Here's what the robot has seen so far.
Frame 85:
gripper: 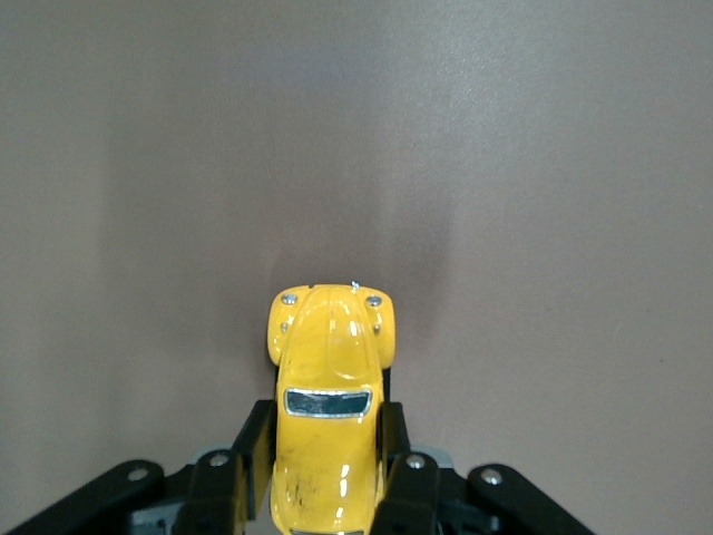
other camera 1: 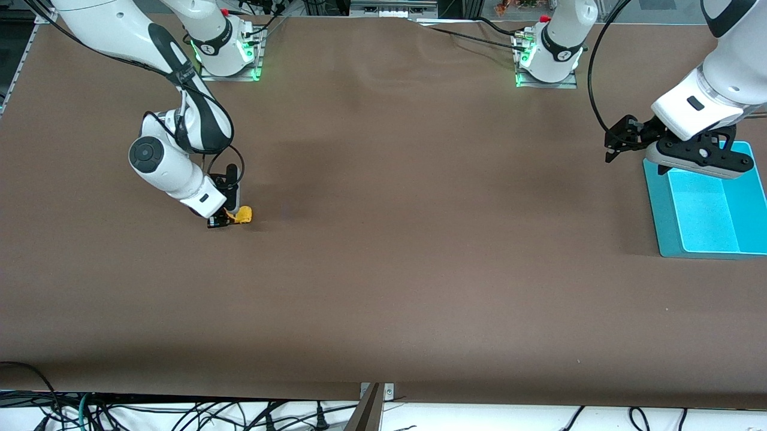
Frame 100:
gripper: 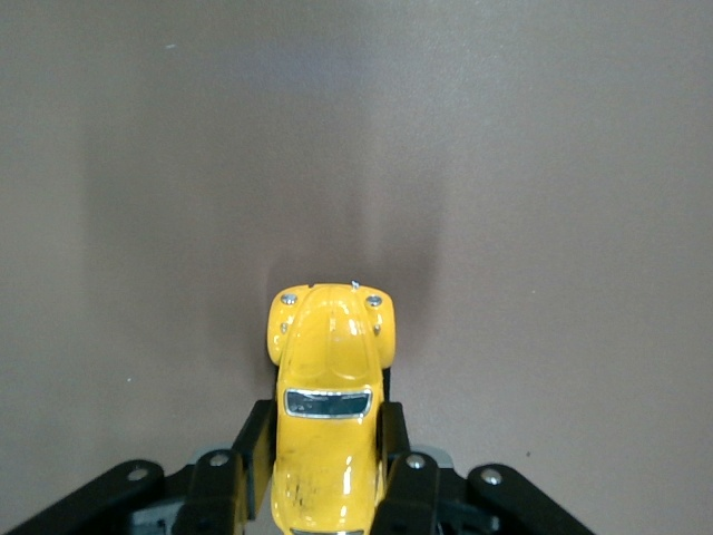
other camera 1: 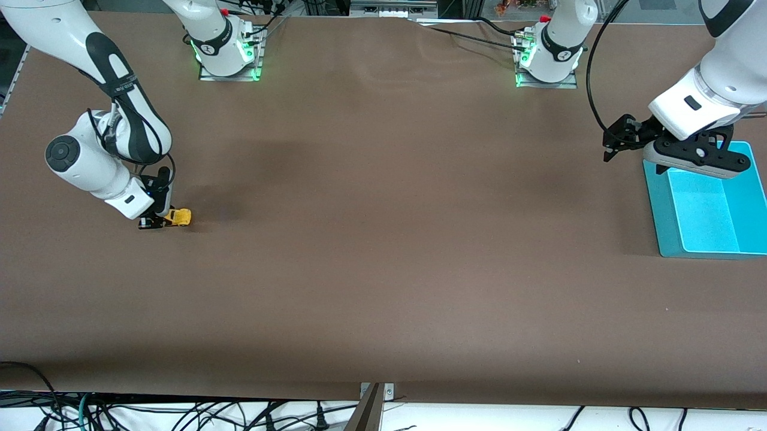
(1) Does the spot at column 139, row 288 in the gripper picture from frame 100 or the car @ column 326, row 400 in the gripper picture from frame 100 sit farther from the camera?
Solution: The spot at column 139, row 288 in the gripper picture from frame 100
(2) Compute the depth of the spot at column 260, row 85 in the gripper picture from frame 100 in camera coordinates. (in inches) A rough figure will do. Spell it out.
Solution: Six inches
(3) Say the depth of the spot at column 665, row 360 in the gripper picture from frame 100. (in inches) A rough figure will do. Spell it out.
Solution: Seven inches
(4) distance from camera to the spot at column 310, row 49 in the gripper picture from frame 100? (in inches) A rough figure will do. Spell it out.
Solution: Six inches
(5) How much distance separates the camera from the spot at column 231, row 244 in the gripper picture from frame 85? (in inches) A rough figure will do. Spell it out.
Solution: Seven inches
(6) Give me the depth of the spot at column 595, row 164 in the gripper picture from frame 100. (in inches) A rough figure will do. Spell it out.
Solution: Seven inches
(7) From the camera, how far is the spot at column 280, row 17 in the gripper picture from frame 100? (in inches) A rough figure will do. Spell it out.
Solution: Six inches
